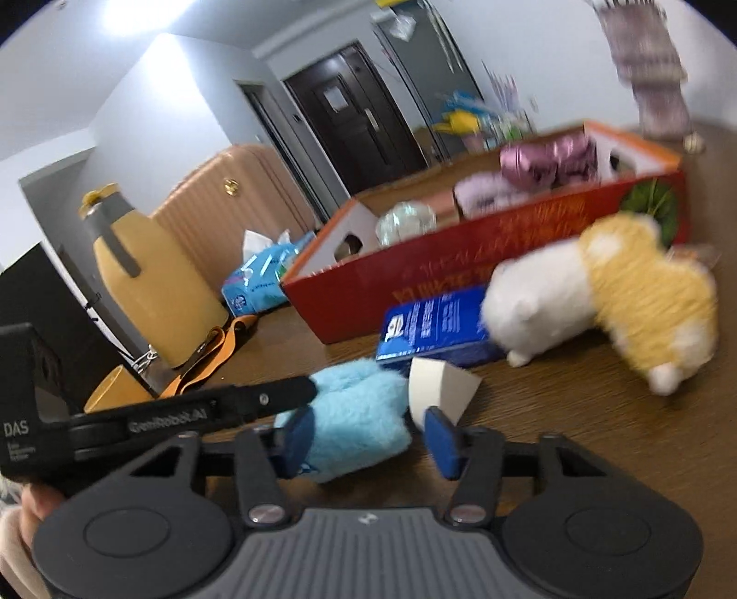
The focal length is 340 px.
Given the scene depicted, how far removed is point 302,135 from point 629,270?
457.4 cm

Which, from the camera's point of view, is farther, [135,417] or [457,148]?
[457,148]

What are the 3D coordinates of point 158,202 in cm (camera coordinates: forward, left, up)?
(259.2, 197.8, 121.3)

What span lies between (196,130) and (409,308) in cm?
294.0

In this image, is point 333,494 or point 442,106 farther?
point 442,106

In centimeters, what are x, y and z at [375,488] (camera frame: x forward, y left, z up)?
(16.9, -0.3, -8.2)

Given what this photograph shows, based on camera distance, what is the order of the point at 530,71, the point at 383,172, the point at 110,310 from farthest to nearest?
the point at 383,172, the point at 110,310, the point at 530,71

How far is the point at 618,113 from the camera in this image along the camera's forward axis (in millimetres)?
685

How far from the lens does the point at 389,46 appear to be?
207.8 cm

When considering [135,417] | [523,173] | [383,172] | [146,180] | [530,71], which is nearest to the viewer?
[135,417]

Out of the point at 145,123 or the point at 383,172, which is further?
the point at 383,172

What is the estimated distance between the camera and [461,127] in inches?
85.10

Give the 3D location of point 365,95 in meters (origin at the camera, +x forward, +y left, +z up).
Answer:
(3.701, 0.065, 3.105)

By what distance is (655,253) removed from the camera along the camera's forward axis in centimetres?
11.9

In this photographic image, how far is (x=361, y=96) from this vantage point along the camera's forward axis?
3711 millimetres

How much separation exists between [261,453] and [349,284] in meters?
0.188

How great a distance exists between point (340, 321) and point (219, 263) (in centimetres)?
37.1

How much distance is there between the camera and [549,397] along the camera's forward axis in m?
0.158

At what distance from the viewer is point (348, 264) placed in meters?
0.244

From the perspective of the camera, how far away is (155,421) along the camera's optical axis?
117mm

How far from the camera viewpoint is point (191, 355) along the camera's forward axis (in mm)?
466

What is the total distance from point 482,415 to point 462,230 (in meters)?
0.114

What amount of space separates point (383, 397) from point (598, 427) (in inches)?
4.39
